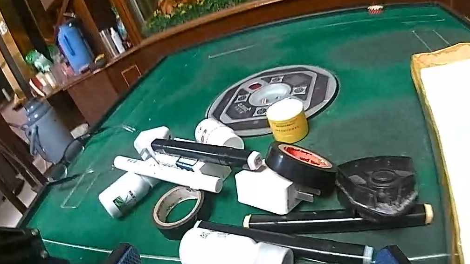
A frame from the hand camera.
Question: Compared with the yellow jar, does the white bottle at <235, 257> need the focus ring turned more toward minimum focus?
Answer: yes

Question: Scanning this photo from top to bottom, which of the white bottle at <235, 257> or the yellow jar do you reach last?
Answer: the white bottle

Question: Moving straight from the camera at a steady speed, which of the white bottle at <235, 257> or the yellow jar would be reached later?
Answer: the yellow jar

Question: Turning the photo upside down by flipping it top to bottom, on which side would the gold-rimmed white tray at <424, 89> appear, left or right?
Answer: right

